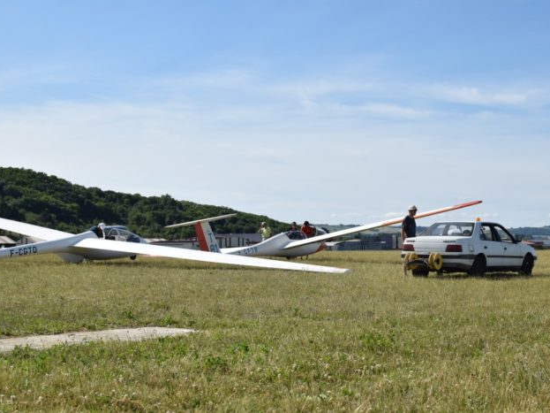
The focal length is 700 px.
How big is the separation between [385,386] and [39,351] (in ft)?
11.2

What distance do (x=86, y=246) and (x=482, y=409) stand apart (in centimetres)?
2056

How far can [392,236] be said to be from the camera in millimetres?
76744

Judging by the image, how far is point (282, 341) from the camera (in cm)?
746

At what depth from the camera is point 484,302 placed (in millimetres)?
11492

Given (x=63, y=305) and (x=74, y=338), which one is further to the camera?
(x=63, y=305)

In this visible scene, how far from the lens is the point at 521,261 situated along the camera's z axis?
61.8 ft

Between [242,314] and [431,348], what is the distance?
3959mm

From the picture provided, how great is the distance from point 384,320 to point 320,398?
14.5ft

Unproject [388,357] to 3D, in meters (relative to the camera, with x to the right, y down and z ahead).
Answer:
(1.08, 1.44, 6.74)

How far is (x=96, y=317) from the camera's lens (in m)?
9.98

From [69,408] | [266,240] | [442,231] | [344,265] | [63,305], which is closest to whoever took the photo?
[69,408]

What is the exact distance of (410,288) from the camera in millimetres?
14051

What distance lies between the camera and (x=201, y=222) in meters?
27.3

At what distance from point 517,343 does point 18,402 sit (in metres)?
5.06

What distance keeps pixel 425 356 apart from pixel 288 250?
22.0 meters

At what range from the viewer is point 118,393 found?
5.14 meters

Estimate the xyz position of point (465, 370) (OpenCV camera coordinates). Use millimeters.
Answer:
(1612, 1388, 5964)

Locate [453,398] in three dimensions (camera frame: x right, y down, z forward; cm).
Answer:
(129, 139, 512)

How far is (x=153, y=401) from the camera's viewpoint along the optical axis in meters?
5.07

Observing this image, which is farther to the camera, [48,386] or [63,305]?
[63,305]

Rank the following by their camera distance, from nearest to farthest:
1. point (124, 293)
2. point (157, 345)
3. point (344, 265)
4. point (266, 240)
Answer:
point (157, 345)
point (124, 293)
point (344, 265)
point (266, 240)

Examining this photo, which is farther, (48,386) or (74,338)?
(74,338)
